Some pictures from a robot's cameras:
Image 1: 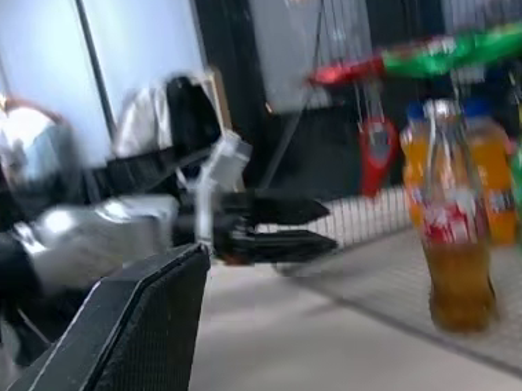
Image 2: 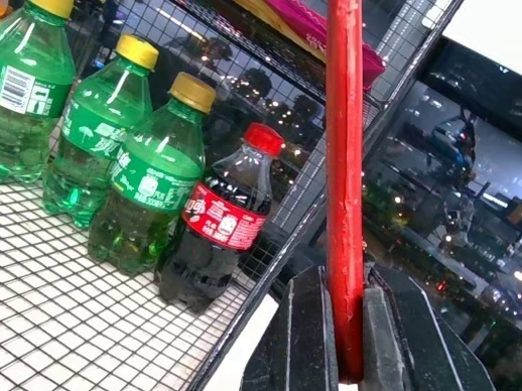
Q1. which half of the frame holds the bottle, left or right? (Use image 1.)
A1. right

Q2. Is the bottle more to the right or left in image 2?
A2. left

